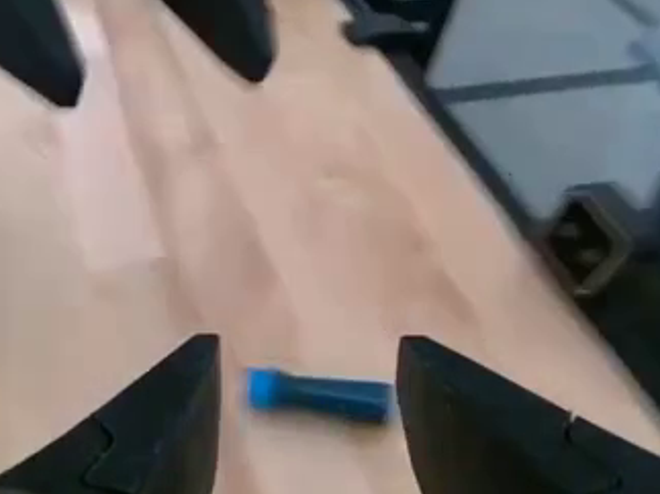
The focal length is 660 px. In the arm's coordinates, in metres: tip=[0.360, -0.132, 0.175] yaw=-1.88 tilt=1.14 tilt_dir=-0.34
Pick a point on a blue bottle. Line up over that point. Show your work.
Blue bottle: at (319, 399)
Going straight down, the gripper lands: below the image
Offset right in the image ~ 0.029 m
Offset up in the image ~ 0.097 m
Image right, in the arm's axes = (cos(yaw), sin(yaw)) = (cos(-1.88), sin(-1.88)) = (-0.304, -0.953)
Image up, in the arm's axes = (-sin(yaw), cos(yaw)) = (0.953, -0.304)
Move = offset right * image right + offset up * image up = 0.029 * (-0.304, -0.953) + 0.097 * (0.953, -0.304) = (0.084, -0.057) m
Goal = tip + move = (0.360, -0.132) + (0.084, -0.057) = (0.444, -0.189) m
Distance to move = sqrt(0.084**2 + (-0.057)**2) = 0.102 m
Lined up before the move (within 0.02 m)? 0.102 >= 0.02, so no
